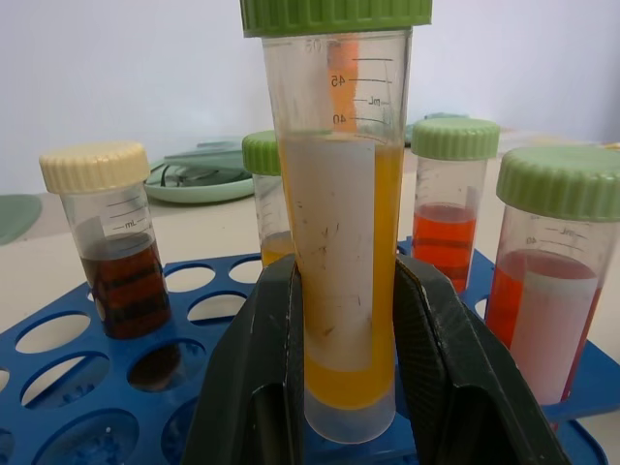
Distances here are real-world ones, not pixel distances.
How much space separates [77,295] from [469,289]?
187mm

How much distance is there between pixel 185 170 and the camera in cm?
45.9

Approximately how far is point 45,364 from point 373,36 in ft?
0.527

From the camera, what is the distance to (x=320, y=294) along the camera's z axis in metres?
0.087

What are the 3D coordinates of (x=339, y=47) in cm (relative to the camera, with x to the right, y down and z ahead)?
(0.5, -3.2, 6.6)

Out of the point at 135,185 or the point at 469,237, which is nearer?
the point at 135,185

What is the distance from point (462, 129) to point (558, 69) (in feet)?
2.872

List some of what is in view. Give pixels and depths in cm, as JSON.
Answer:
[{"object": "green cap", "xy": [337, 15], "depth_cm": 6.3}]

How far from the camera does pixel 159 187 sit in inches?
17.49

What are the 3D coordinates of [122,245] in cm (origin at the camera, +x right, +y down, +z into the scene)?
(-7.0, 0.5, 14.5)

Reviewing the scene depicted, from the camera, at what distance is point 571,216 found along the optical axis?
0.308 feet

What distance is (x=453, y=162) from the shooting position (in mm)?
147

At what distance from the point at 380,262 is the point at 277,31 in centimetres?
4.9

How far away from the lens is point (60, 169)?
0.419 ft

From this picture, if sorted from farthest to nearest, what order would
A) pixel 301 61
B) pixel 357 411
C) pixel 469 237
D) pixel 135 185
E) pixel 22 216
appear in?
pixel 22 216 → pixel 469 237 → pixel 135 185 → pixel 357 411 → pixel 301 61

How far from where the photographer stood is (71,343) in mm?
155

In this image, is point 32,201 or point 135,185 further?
point 32,201

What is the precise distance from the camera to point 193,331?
0.525 ft
